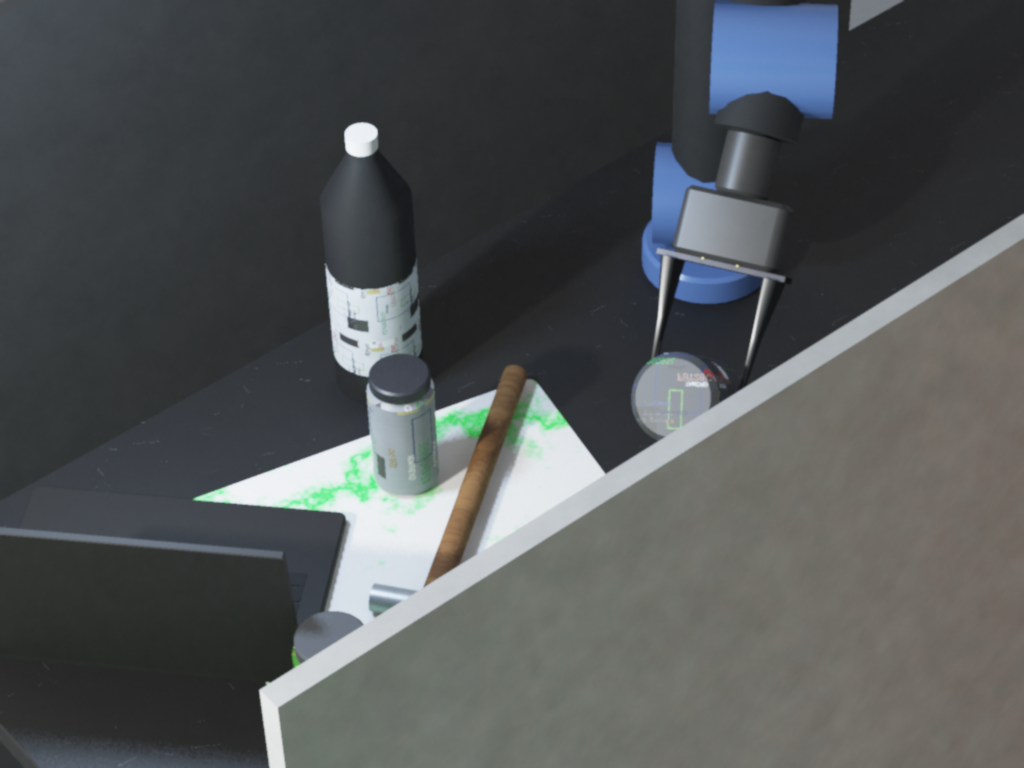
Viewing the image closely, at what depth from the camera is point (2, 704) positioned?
241.5 cm

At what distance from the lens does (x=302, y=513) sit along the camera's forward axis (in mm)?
2563

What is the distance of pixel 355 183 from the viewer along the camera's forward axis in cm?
251.5

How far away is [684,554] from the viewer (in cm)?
201.3

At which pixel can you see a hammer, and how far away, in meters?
[467,490], 2.561 meters

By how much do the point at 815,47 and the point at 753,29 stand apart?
0.191 feet

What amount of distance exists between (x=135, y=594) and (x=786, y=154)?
3.238 ft

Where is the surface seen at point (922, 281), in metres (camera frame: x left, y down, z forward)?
(-0.315, -0.079, 2.063)

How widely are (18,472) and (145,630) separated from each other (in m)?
0.711

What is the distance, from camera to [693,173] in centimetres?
271.7

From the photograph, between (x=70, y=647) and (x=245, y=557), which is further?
(x=70, y=647)

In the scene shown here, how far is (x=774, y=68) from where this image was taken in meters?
2.413

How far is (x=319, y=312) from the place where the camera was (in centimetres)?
324.3

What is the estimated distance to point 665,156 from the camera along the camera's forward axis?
2735 mm

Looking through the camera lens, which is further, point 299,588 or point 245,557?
point 299,588

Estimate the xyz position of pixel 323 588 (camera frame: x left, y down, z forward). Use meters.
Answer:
(0.175, 0.190, 2.492)

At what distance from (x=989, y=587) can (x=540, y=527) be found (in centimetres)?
66.1

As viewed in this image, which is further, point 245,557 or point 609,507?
point 245,557
